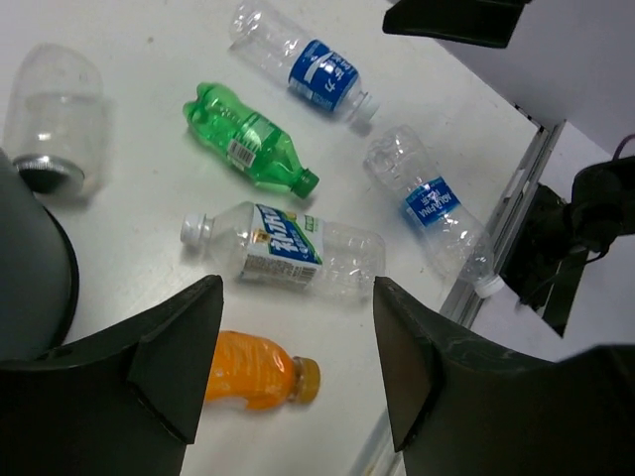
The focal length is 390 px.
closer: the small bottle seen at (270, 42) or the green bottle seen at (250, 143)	green bottle
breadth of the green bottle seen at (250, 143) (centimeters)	5.8
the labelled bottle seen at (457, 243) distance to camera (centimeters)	45.2
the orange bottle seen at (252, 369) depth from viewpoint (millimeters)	309
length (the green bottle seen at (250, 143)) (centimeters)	15.4
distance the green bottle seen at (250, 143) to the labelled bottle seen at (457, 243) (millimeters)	260
